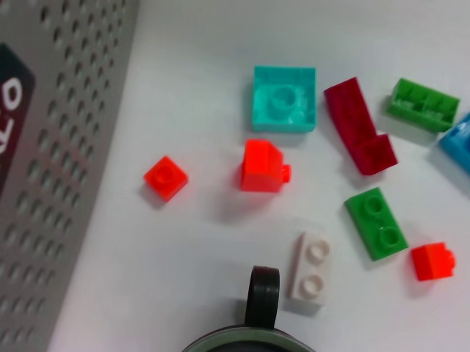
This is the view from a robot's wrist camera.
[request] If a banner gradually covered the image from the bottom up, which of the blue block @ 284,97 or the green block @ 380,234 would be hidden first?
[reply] the green block
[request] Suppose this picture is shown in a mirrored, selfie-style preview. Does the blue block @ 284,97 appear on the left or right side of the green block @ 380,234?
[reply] right
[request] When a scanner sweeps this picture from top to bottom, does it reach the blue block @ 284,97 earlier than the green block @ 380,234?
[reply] yes
